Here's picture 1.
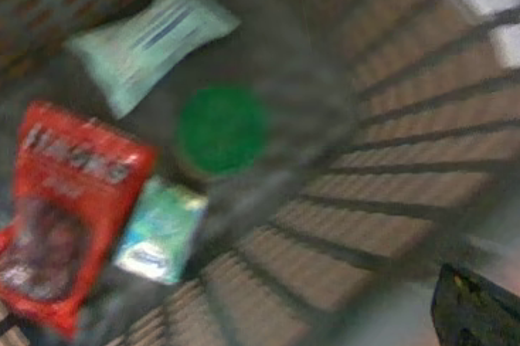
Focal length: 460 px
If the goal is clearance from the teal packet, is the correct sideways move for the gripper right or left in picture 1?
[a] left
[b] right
b
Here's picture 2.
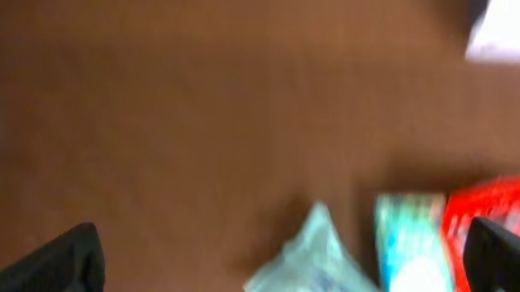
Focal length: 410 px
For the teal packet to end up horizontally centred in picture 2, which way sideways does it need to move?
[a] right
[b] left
b
